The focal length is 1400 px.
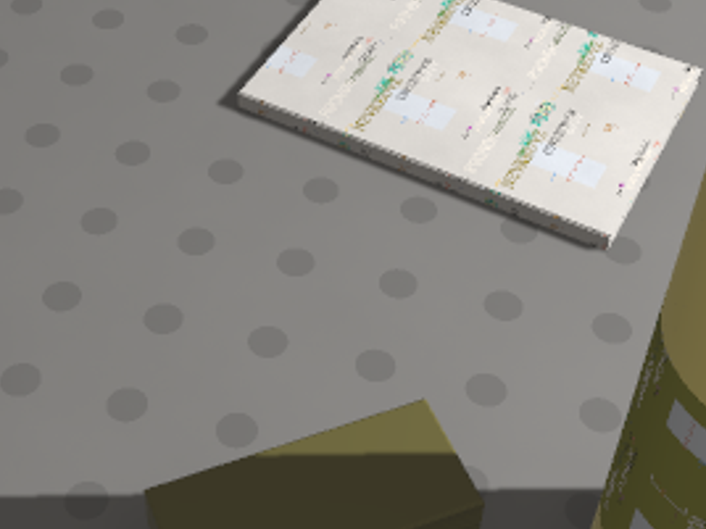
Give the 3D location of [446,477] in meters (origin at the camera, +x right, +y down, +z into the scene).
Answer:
(0.037, 0.086, 0.571)

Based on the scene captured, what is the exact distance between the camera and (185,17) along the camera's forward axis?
0.801 meters

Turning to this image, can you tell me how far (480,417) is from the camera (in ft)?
2.053

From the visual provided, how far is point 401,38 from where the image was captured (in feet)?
2.563

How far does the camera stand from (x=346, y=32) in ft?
2.566

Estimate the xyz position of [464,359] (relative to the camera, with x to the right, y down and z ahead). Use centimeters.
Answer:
(5.1, 4.3, 64.6)

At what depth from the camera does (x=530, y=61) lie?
77.2 cm

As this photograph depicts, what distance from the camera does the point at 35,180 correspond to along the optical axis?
2.326 ft

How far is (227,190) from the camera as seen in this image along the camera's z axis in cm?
71.0

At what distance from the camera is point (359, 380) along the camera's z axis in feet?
2.085

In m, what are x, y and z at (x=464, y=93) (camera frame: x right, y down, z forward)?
(0.060, -0.092, 0.752)

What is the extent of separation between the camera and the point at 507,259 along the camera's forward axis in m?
0.688
